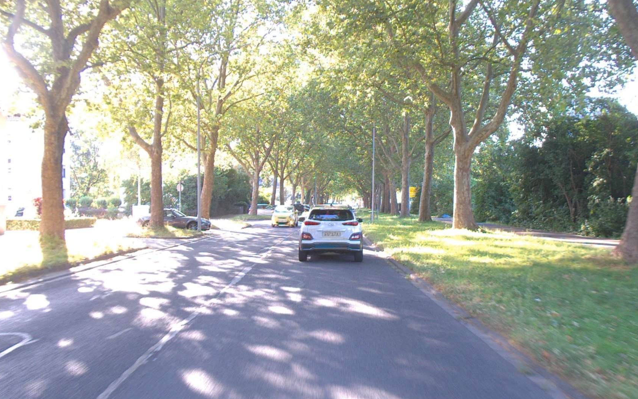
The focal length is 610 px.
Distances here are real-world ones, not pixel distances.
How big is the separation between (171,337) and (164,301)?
2775mm

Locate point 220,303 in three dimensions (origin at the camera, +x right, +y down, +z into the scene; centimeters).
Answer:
(-153, 155, 952)

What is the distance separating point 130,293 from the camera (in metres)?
10.6

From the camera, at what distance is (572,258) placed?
12.7 m

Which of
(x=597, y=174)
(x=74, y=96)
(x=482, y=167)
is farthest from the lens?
(x=482, y=167)

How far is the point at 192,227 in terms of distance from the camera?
32.3 m

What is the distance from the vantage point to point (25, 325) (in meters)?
7.65

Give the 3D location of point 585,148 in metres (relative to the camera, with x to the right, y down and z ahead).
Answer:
(13.22, -2.39, 29.88)

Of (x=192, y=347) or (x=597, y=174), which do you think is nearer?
(x=192, y=347)

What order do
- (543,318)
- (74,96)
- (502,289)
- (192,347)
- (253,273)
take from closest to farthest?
1. (192,347)
2. (543,318)
3. (502,289)
4. (253,273)
5. (74,96)

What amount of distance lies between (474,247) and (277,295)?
9.28m

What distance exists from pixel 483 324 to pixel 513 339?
1008mm

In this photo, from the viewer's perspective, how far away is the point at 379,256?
61.9ft

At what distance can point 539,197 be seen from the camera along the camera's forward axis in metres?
33.7

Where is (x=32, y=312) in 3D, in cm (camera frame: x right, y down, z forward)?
(-402, 151, 863)

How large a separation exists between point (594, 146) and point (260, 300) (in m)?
26.6

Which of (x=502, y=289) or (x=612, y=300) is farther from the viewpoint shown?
(x=502, y=289)

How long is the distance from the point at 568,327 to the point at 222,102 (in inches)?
1424

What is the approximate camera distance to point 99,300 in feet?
32.5

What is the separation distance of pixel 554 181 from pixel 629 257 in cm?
2096

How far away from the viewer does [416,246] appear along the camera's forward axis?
18955 millimetres

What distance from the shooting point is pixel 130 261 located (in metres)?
16.6
